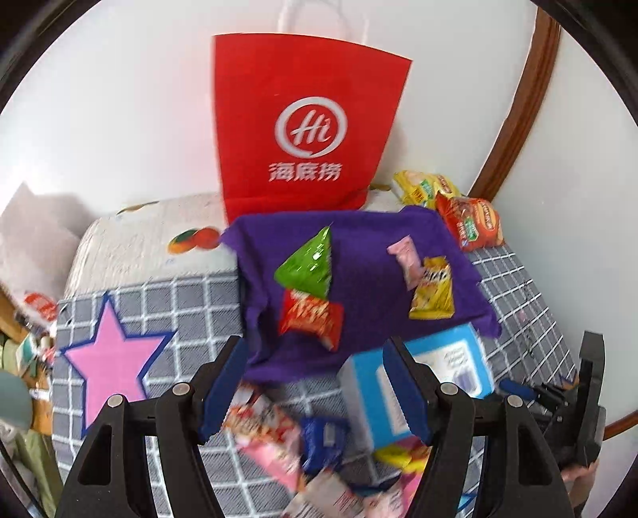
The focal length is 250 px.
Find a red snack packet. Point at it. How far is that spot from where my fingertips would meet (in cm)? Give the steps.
Where the fingertips would meet: at (313, 340), depth ≈ 13.1 cm
Red snack packet: at (306, 313), depth ≈ 25.3 cm
Ahead = object depth - fingertip depth = 25.3 - 13.1 = 12.2 cm
Right of the fingertips ≈ -0.7 cm
Down from the fingertips ≈ 0.4 cm
Total distance = √(ahead² + right² + down²) = √(12.2² + (-0.7)² + 0.4²) = 12.2 cm
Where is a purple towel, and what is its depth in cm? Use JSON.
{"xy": [369, 283], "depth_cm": 31.7}
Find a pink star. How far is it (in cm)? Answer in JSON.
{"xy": [114, 362], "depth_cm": 20.0}
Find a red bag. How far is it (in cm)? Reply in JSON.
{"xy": [306, 108], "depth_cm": 22.7}
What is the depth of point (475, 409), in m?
0.06
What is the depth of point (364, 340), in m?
0.27
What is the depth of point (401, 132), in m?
0.41
